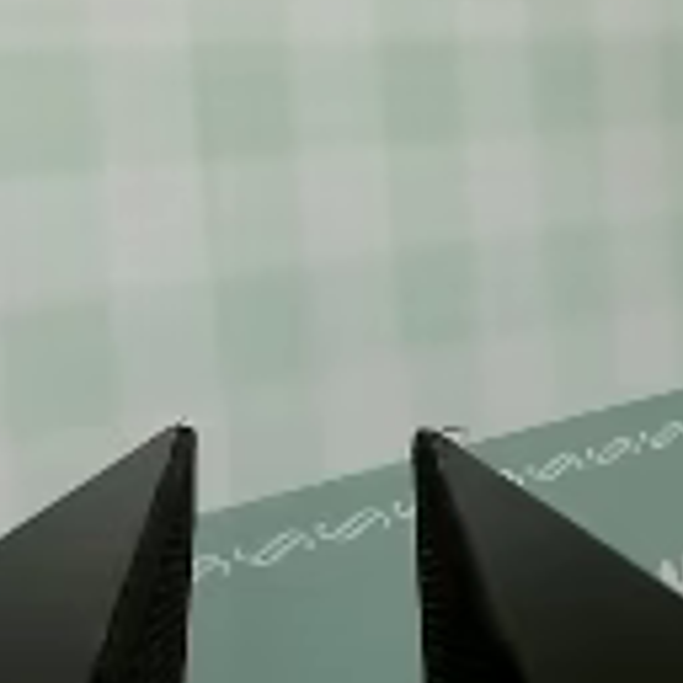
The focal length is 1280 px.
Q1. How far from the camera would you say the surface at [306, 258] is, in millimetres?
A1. 451

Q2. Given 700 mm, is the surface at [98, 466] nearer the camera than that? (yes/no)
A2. Yes.

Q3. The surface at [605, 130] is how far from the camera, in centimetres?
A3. 53.6

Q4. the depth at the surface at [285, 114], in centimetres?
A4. 44.2

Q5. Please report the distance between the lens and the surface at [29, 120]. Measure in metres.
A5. 0.388

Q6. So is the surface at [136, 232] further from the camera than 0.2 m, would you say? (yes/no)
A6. Yes.

